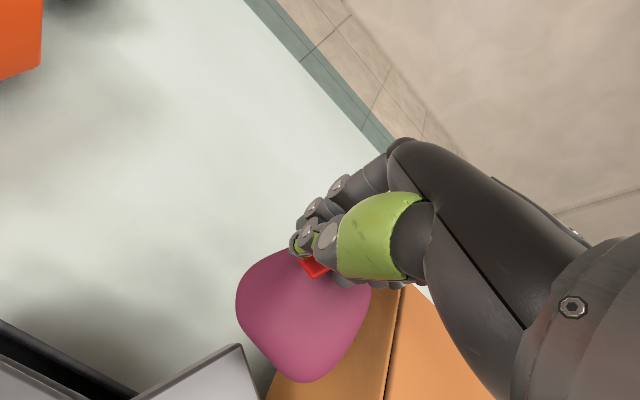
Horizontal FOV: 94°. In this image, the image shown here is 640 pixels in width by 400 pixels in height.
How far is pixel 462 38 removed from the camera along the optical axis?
2639mm

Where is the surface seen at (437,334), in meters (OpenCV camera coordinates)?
(0.101, 0.116, 0.258)

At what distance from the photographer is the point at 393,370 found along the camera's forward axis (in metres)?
0.208

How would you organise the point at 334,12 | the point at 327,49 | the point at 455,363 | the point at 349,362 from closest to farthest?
the point at 349,362 → the point at 455,363 → the point at 327,49 → the point at 334,12

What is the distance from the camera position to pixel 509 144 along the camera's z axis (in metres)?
3.107

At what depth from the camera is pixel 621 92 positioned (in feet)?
8.270

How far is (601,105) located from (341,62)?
233.8 cm

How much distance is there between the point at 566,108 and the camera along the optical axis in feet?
8.950

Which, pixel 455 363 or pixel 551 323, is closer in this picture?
pixel 551 323

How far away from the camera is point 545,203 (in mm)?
3407

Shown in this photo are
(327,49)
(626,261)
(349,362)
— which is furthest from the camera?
(327,49)

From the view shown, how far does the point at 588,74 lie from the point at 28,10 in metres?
3.492

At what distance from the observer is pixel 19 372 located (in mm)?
144

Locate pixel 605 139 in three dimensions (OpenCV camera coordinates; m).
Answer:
(2.657, -0.563, 2.788)

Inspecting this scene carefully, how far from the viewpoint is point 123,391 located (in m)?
0.188

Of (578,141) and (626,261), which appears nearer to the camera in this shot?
(626,261)

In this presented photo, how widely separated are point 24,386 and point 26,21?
243 mm

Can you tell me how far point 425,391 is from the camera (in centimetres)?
22.0

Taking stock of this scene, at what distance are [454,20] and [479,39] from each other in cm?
27.5

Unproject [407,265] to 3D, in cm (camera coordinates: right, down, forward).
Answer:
(2.6, 1.9, 8.8)

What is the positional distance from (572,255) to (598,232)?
156.84 inches

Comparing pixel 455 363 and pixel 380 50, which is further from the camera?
pixel 380 50

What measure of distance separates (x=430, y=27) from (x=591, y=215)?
2558mm
